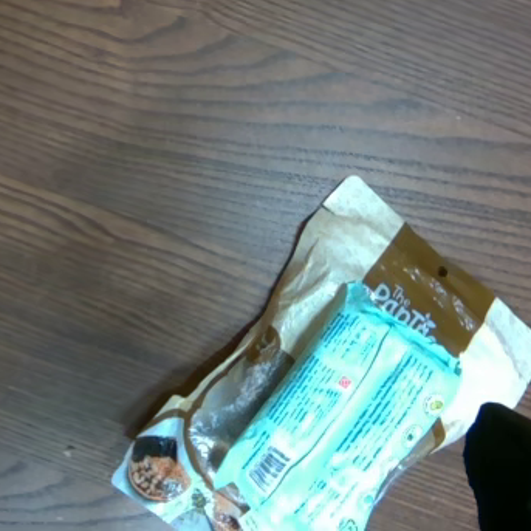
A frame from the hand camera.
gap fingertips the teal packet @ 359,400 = 0.181m
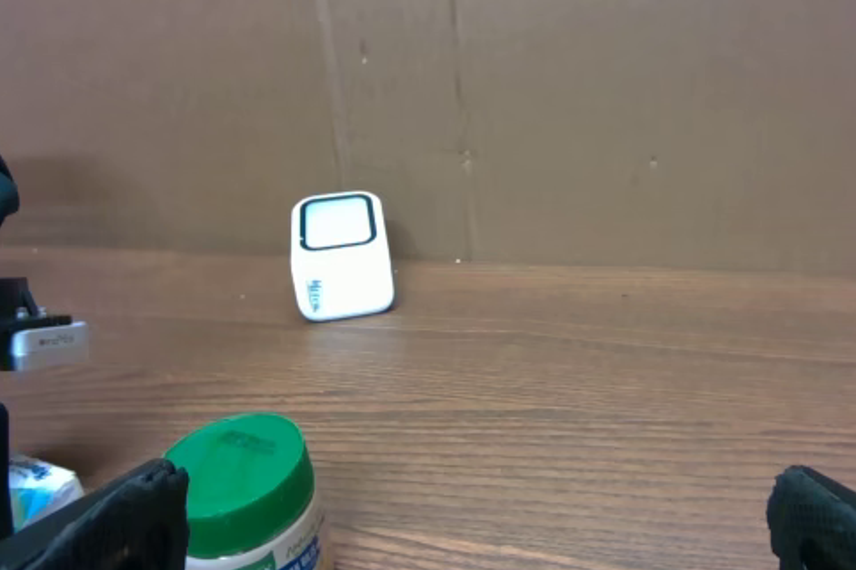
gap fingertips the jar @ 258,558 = 0.195m
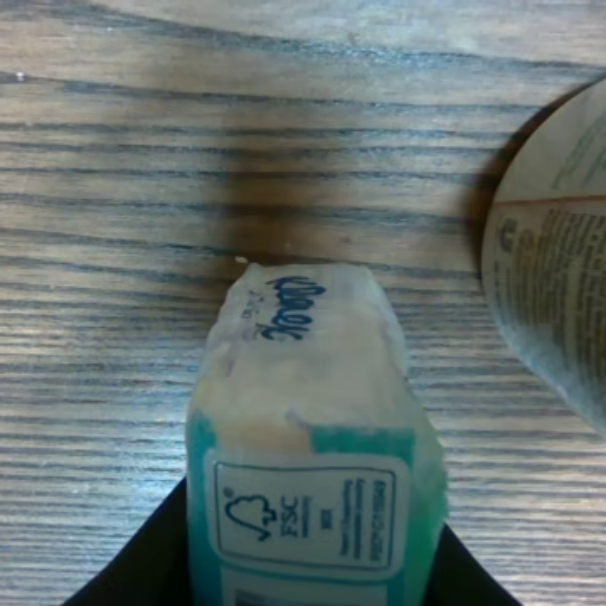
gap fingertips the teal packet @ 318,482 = 0.038m
